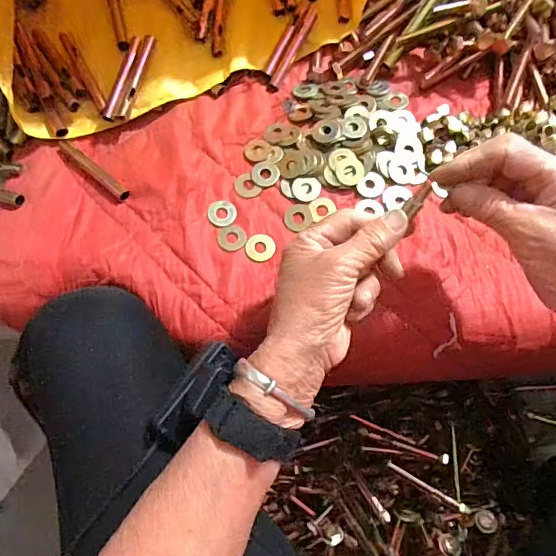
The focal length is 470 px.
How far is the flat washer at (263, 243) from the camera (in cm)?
39.4
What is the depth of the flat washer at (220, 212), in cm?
40.2
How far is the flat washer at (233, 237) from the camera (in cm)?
39.5
